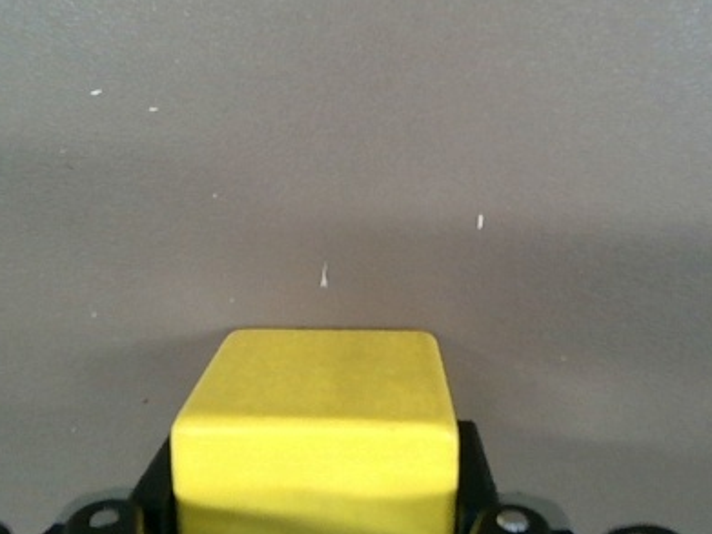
Q1. what depth is the spot at pixel (152,383) at
A1. 6.7 inches.

Q2. Which is closer: the spot at pixel (416,485), the spot at pixel (647,383)?
A2. The spot at pixel (416,485).

Q3. The spot at pixel (51,195): more than 2.7 inches from the lens or not? True or false?
A3. True.

Q4. What's the camera's distance to the spot at pixel (650,327)?
A4. 6.4 inches.

Q5. Check whether the distance from the camera to the spot at pixel (663,183) is below 11 inches. True or false?
A5. True.

Q6. Estimate depth: the spot at pixel (603,39).
A6. 5.7 inches.

Q7. How far from the spot at pixel (663,183) is the spot at pixel (152,383)?
A7. 4.9 inches.

Q8. How much distance lies between the spot at pixel (603,39) and the spot at pixel (647,383), point to point?
A8. 3.2 inches.

